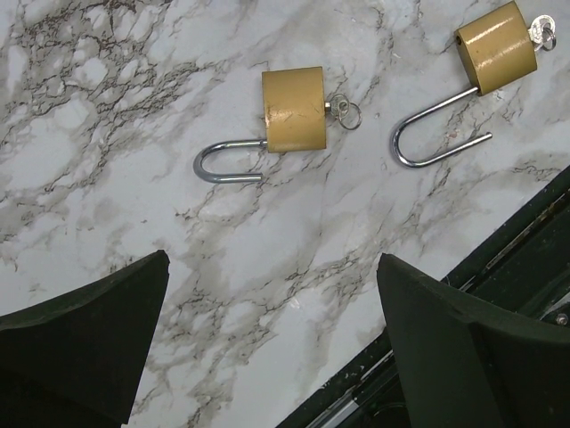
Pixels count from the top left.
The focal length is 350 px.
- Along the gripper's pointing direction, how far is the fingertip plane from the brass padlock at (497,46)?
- 7.6 in
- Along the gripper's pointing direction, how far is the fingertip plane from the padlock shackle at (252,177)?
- 5.6 in
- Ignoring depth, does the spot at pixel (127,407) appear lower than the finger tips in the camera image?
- Yes
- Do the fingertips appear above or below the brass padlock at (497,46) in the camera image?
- Below
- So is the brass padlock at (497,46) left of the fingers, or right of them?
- Right
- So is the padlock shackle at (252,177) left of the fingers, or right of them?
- Left
